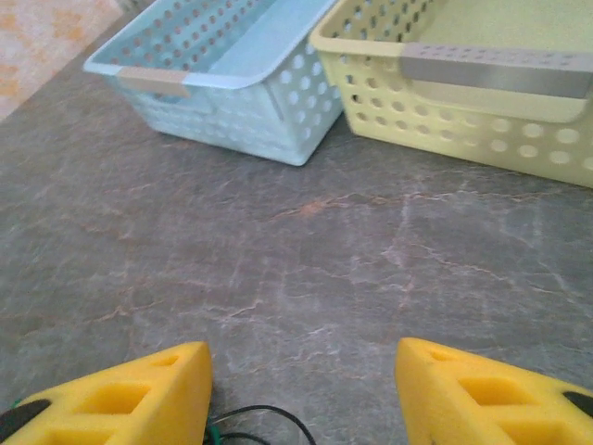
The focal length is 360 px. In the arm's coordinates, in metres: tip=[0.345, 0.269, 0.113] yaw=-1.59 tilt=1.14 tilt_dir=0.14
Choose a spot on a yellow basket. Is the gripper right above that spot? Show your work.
Yellow basket: pixel (480, 81)
Going straight down, the gripper lands at: (367, 419)
Error right in the image ≈ 0.079 m
Error up in the image ≈ 0.120 m
Image right, in the arm's axes = (cos(yaw), sin(yaw)) = (cos(-1.59), sin(-1.59)) = (-0.019, -1.000)
Image up, in the arm's axes = (-sin(yaw), cos(yaw)) = (1.000, -0.019)
Move = error right × image right + error up × image up = 0.079 × (-0.019, -1.000) + 0.120 × (1.000, -0.019) = (0.118, -0.081) m
New position = tip + move = (0.345, 0.269) + (0.118, -0.081) = (0.463, 0.188) m
Distance to move = √(0.118² + (-0.081)²) = 0.143 m
Lined up (within 0.02 m)? 0.143 ≥ 0.02, so no
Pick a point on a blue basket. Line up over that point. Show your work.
Blue basket: pixel (186, 44)
Going straight down, the gripper lands at: (367, 419)
Error right in the image ≈ -0.137 m
Error up in the image ≈ 0.337 m
Image right, in the arm's axes = (cos(yaw), sin(yaw)) = (cos(-1.59), sin(-1.59)) = (-0.019, -1.000)
Image up, in the arm's axes = (-sin(yaw), cos(yaw)) = (1.000, -0.019)
Move = error right × image right + error up × image up = -0.137 × (-0.019, -1.000) + 0.337 × (1.000, -0.019) = (0.340, 0.131) m
New position = tip + move = (0.345, 0.269) + (0.340, 0.131) = (0.685, 0.400) m
Distance to move = √(0.340² + 0.131²) = 0.364 m
Lined up to begin with (within 0.02 m)? 0.364 ≥ 0.02, so no
